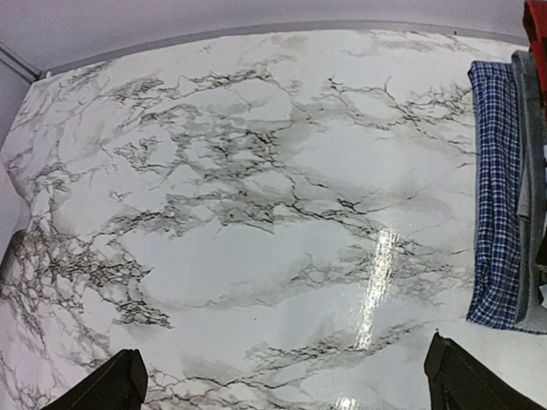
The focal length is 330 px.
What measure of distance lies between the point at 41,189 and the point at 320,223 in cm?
40.1

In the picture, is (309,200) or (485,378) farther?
(309,200)

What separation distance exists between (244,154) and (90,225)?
198 mm

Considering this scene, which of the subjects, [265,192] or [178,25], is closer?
[265,192]

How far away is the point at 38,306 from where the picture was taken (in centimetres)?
32.7

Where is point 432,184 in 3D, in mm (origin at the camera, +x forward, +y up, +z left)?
(230, 16, -121)

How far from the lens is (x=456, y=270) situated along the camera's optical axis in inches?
8.06

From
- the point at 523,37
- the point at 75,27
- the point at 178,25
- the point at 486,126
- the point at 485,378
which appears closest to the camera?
the point at 485,378

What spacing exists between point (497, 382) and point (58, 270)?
0.41m

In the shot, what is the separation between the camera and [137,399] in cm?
8.6

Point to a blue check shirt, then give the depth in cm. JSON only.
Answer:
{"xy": [496, 190], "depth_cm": 18.5}

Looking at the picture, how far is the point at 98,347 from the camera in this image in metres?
0.28

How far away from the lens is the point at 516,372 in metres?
0.17

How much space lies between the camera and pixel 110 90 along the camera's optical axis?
0.41 metres

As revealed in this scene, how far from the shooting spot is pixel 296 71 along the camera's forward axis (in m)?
0.31

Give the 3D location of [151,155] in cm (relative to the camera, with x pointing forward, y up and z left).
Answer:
(33.2, 5.2, 12.9)

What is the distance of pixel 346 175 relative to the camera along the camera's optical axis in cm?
25.5

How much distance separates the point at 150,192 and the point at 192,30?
9.15 inches
